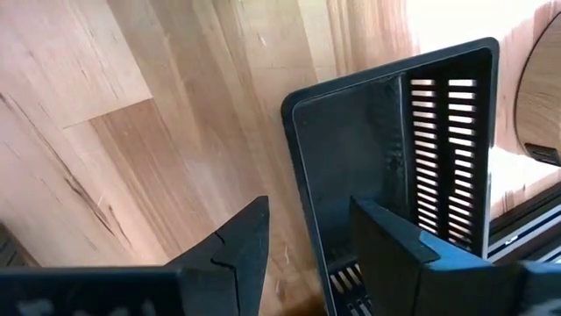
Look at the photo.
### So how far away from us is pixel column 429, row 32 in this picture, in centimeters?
18.4

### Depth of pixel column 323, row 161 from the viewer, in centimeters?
18.4

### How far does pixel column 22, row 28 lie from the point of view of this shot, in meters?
0.117

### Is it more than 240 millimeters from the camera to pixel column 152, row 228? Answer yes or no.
No.

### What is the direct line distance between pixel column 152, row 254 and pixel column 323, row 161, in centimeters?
11.7

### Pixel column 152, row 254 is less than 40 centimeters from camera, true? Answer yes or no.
Yes.

